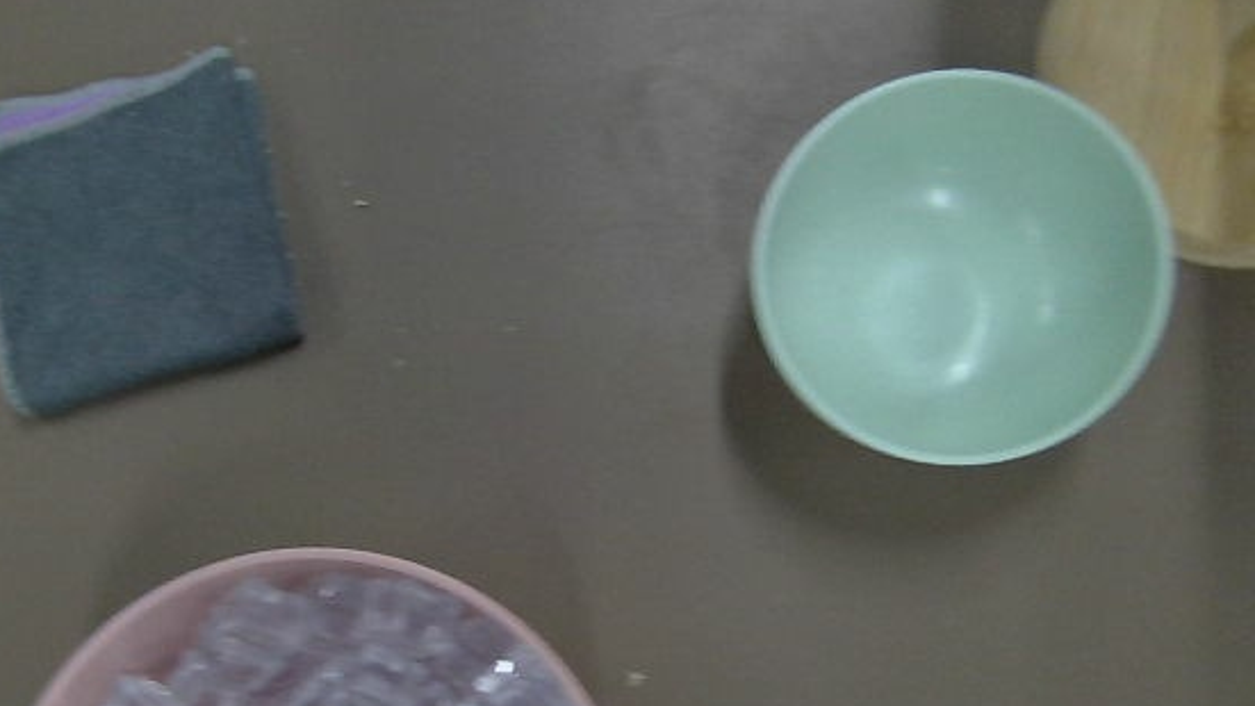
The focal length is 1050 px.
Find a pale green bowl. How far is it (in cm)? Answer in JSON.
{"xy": [964, 272], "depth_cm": 39.7}
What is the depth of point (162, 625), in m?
0.344
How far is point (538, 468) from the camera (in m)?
0.415
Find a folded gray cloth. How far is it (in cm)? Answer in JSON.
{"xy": [128, 226], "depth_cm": 43.1}
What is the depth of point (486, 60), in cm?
42.8
